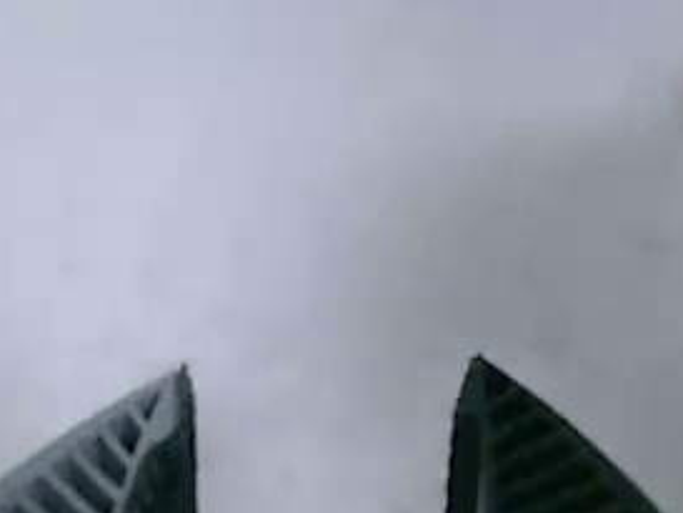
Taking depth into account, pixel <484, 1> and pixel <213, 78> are 7.2 centimeters apart.
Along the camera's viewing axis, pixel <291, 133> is 27.1 centimeters out.
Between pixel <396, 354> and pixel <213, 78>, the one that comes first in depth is pixel <396, 354>.
